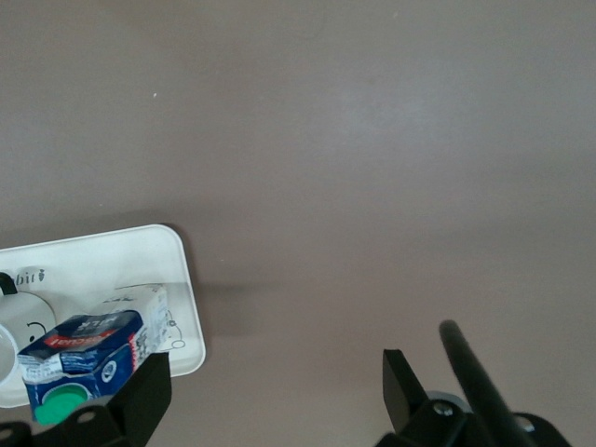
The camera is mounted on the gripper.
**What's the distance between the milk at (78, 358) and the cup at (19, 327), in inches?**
7.4

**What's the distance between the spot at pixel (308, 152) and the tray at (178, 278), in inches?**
9.8

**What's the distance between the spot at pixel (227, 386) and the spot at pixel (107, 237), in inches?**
10.8

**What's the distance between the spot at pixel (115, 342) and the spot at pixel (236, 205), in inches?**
8.9

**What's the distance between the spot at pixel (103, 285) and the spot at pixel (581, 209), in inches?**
27.6

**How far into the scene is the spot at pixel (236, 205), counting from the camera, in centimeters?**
49.1

